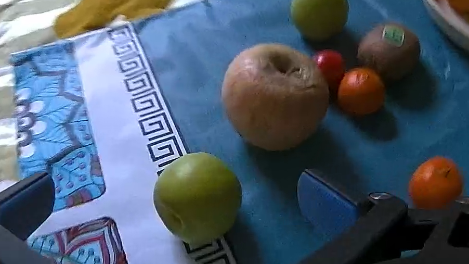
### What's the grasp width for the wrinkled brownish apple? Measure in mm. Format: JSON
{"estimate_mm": 68}

